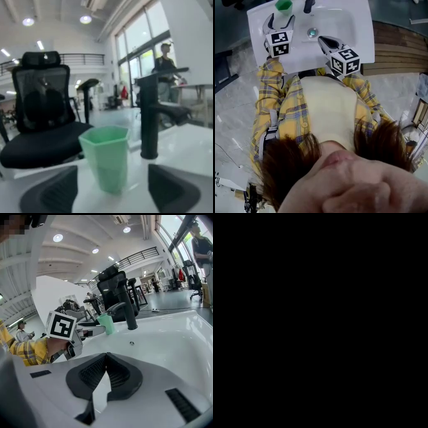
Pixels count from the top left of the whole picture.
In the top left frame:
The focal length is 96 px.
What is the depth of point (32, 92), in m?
0.629
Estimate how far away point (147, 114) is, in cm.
17.8
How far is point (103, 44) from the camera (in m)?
5.365
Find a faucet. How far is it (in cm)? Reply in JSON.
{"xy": [149, 117], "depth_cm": 17.7}
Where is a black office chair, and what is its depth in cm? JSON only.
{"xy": [44, 128], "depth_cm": 65.8}
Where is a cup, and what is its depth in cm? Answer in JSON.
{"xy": [106, 158], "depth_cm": 10.9}
